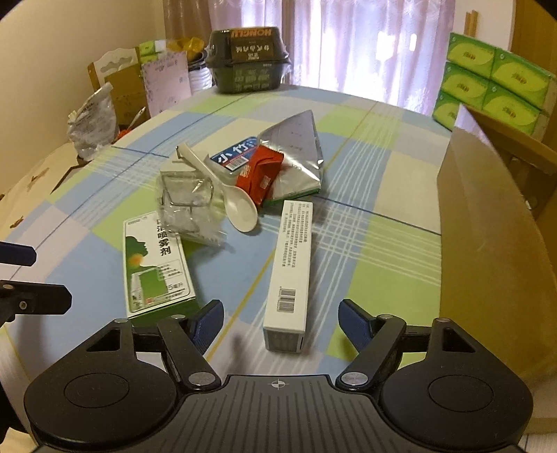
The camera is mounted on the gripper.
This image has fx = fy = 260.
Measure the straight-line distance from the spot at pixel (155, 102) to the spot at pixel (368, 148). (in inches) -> 42.6in
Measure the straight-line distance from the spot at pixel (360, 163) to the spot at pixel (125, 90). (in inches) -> 45.3in
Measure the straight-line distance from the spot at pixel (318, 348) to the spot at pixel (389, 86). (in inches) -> 58.6in
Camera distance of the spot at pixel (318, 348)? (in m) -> 0.180m
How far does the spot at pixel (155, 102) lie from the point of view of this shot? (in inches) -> 39.8in
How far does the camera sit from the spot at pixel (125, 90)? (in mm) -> 908mm
